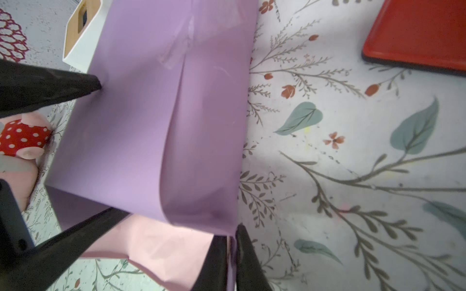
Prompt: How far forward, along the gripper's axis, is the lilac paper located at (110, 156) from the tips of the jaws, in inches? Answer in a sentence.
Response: In the pointing direction, the distance still to close between the jaws and the lilac paper located at (110, 156) is 0.3 inches.

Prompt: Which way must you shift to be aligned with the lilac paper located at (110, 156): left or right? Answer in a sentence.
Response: Relative to my fingers, the lilac paper located at (110, 156) is on my left.

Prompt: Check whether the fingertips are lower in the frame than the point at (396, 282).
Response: No.

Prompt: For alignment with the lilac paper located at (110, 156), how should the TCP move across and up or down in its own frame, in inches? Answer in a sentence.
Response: To line the gripper up with the lilac paper located at (110, 156) in its own frame, it should move 2.4 inches to the left and 1.8 inches up.

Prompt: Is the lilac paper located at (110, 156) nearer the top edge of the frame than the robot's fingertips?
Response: Yes.

